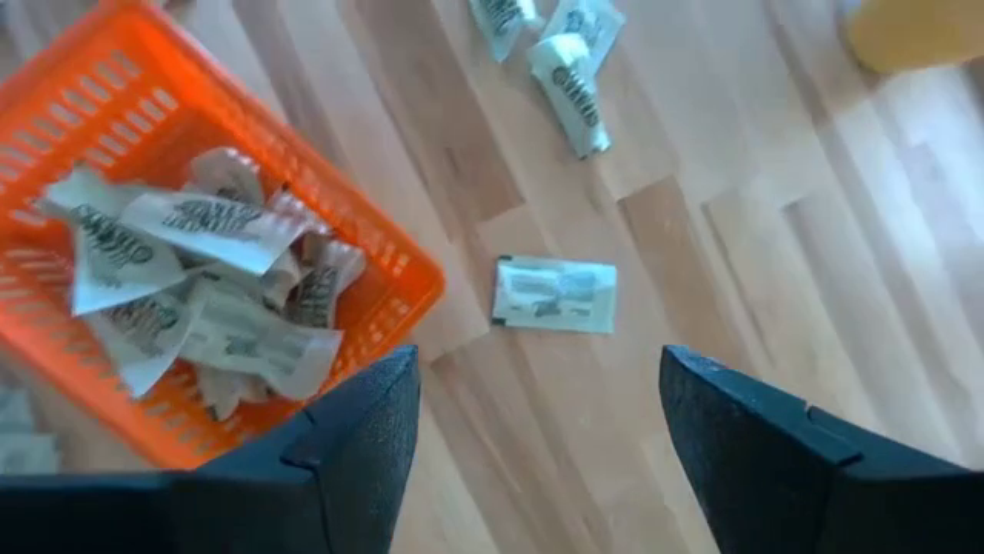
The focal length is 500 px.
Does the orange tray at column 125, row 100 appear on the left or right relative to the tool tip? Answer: left
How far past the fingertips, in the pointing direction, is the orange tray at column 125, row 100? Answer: about 0.112 metres
